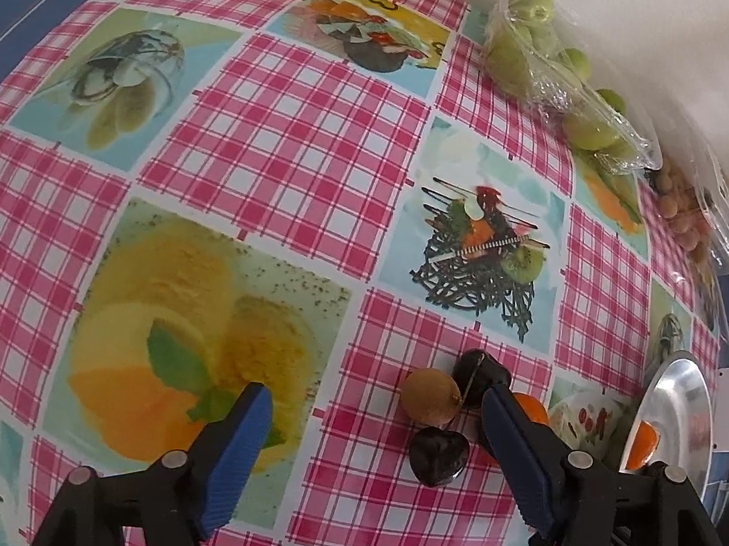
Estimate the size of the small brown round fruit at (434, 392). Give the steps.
Physical size ≈ 2.4 cm
Endpoints: (410, 417), (450, 377)
Size in pixels = √((450 − 410)² + (417 − 377)²) = 57 px
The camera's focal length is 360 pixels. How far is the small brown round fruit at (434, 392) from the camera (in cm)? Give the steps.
Depth = focal length × physical size / size in pixels = 360 × 2.4 / 57 = 15.2 cm
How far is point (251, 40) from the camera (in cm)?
17.1
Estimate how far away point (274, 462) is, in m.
0.134
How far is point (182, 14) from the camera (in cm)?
15.9
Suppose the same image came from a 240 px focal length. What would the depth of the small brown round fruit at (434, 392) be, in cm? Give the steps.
Depth = focal length × physical size / size in pixels = 240 × 2.4 / 57 = 10.1 cm
